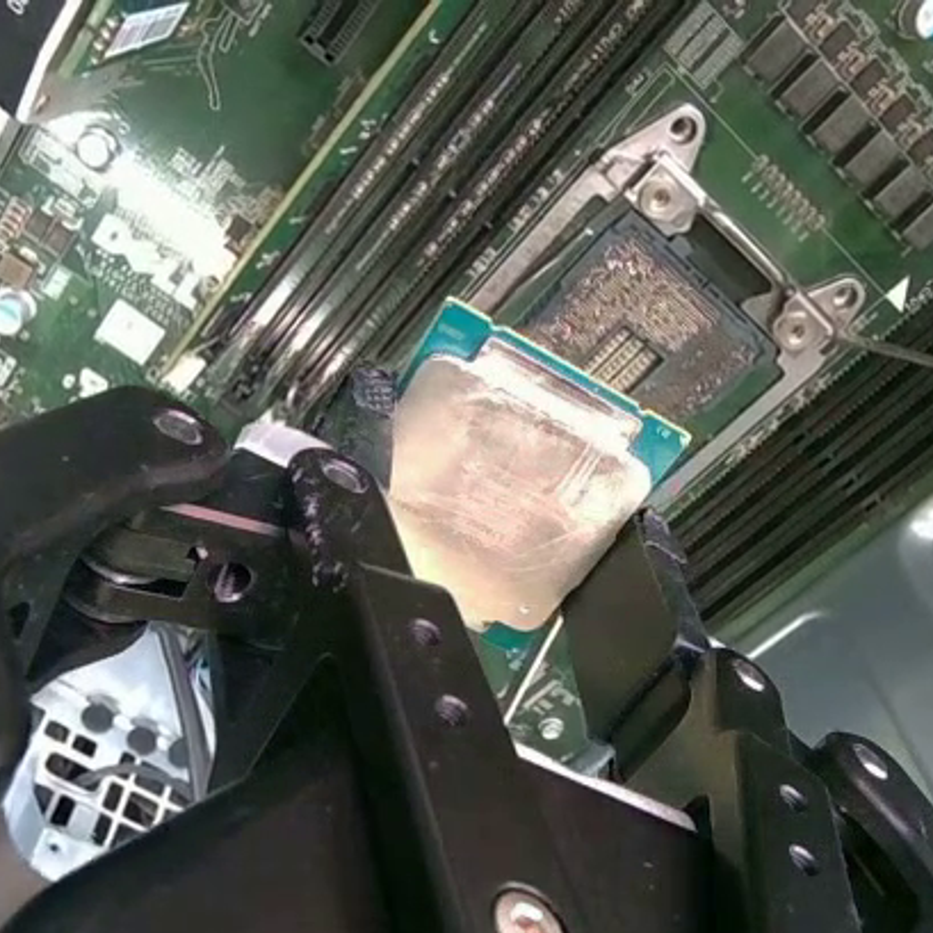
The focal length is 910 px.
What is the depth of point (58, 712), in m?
0.298
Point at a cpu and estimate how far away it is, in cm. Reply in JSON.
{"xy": [523, 457], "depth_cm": 14.1}
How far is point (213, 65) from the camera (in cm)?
18.3
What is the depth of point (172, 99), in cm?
18.7
